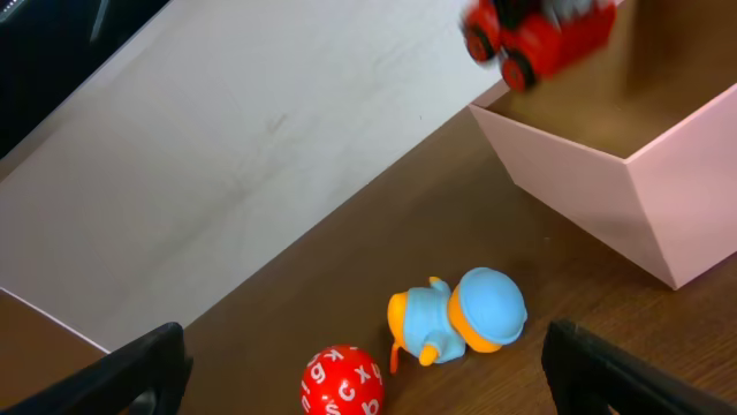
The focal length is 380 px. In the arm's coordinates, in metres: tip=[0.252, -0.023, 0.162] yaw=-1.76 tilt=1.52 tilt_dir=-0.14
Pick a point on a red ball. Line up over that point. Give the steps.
Red ball: pixel (341, 379)
Spot straight below the gripper: below the image
Gap right in the image ≈ -0.112 m
Gap up in the image ≈ 0.103 m
Image right, in the arm's axes = (cos(yaw), sin(yaw)) = (cos(-1.76), sin(-1.76)) = (-0.188, -0.982)
Image up, in the arm's axes = (-sin(yaw), cos(yaw)) = (0.982, -0.188)
Move = gap right · image right + gap up · image up = -0.112 · (-0.188, -0.982) + 0.103 · (0.982, -0.188) = (0.122, 0.091) m
Goal = tip + move = (0.252, -0.023) + (0.122, 0.091) = (0.374, 0.068) m
Length of the move = √(0.122² + 0.091²) = 0.152 m
Lined up to begin with (within 0.02 m)? 0.152 ≥ 0.02, so no
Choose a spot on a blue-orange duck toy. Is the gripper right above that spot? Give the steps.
Blue-orange duck toy: pixel (441, 318)
Spot straight below the gripper: below the image
Gap right in the image ≈ -0.036 m
Gap up in the image ≈ 0.134 m
Image right, in the arm's axes = (cos(yaw), sin(yaw)) = (cos(-1.76), sin(-1.76)) = (-0.188, -0.982)
Image up, in the arm's axes = (-sin(yaw), cos(yaw)) = (0.982, -0.188)
Move = gap right · image right + gap up · image up = -0.036 · (-0.188, -0.982) + 0.134 · (0.982, -0.188) = (0.138, 0.010) m
Goal = tip + move = (0.252, -0.023) + (0.138, 0.010) = (0.390, -0.013) m
Length of the move = √(0.138² + 0.010²) = 0.138 m
Lined up (within 0.02 m)? 0.138 ≥ 0.02, so no
